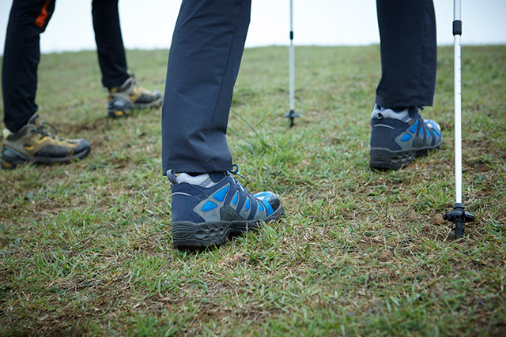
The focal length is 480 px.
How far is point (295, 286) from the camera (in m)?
0.794
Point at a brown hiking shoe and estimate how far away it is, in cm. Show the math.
Location: (130, 99)
Edge pixels: (107, 102), (160, 92)
Size in pixels = √((160 − 107)² + (102 − 92)²) = 54 px
Real size ≈ 22.3 cm
Distance from the camera = focal length × real size ÷ size in pixels = 480 × 22.3 ÷ 54 = 198.2 cm
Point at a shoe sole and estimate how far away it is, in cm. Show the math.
Location: (213, 231)
Edge pixels: (172, 239), (282, 213)
Size in pixels = √((282 − 172)² + (239 − 213)²) = 113 px
Real size ≈ 21.8 cm
Distance from the camera = focal length × real size ÷ size in pixels = 480 × 21.8 ÷ 113 = 92.6 cm
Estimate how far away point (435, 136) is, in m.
1.257
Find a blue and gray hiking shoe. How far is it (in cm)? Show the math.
Location: (216, 208)
Edge pixels: (171, 210), (282, 207)
Size in pixels = √((282 − 171)² + (210 − 207)²) = 111 px
Real size ≈ 21.4 cm
Distance from the camera = focal length × real size ÷ size in pixels = 480 × 21.4 ÷ 111 = 92.5 cm
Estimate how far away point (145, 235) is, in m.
1.025
